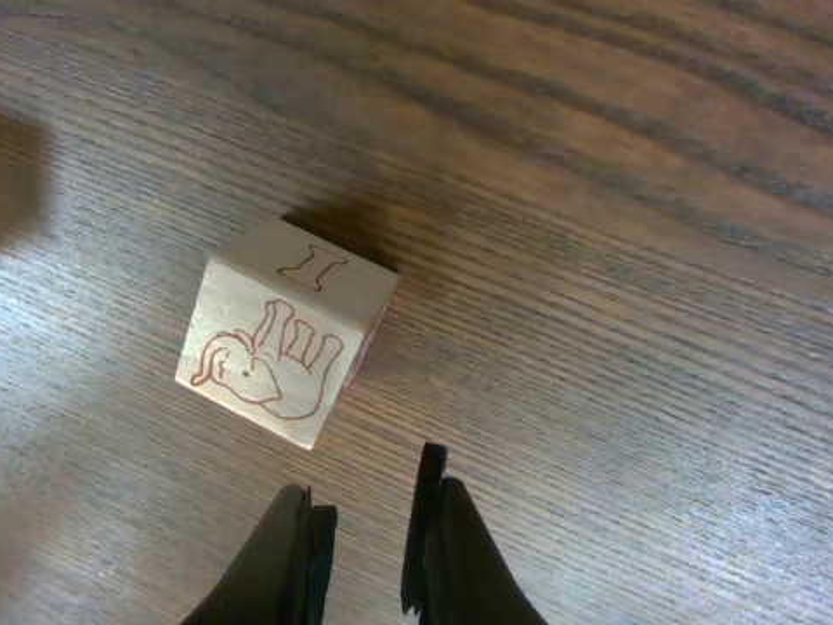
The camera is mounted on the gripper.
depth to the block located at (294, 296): 0.10m
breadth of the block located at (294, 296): 0.03m
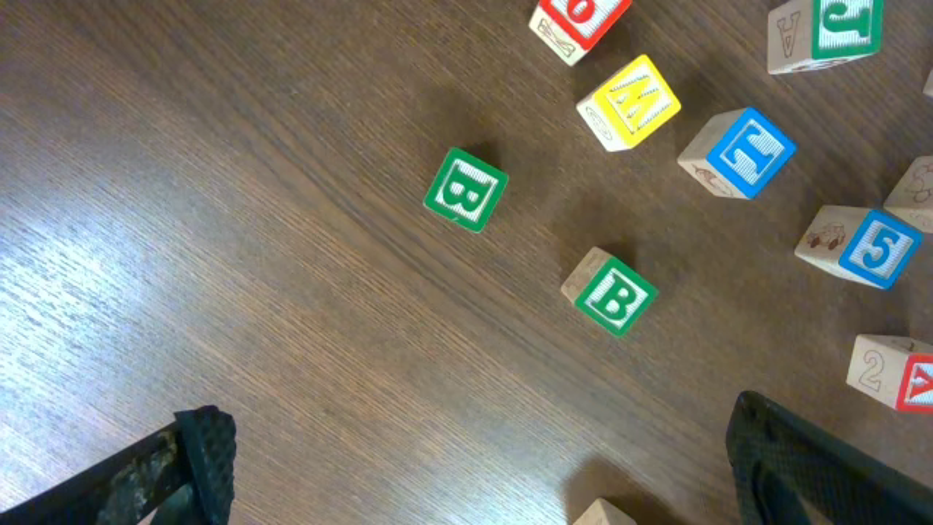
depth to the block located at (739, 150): 0.21m
